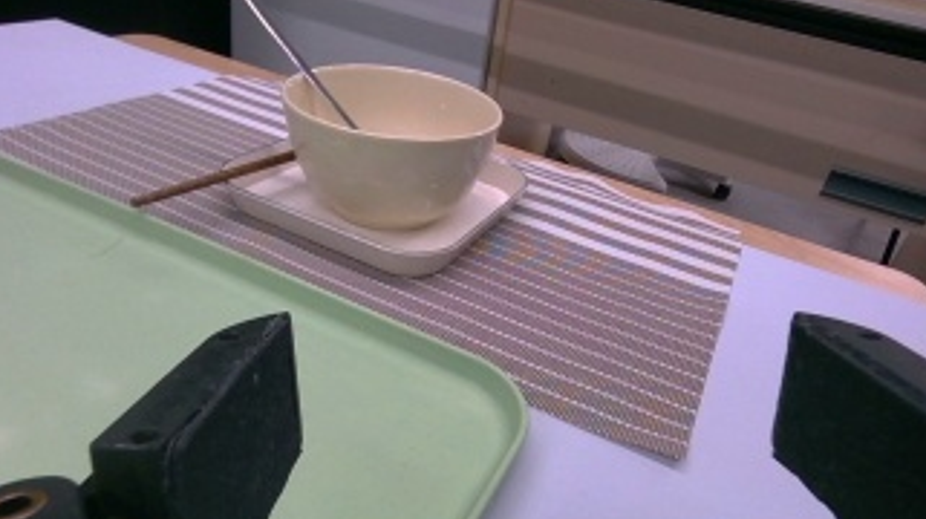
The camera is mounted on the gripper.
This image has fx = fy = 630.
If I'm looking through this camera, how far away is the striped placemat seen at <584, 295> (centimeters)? 34.0 centimeters
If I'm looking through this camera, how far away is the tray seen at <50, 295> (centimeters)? 26.6 centimeters
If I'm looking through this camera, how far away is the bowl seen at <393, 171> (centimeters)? 31.3 centimeters
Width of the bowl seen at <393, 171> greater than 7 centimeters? yes
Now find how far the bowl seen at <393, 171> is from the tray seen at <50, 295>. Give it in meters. 0.161 meters
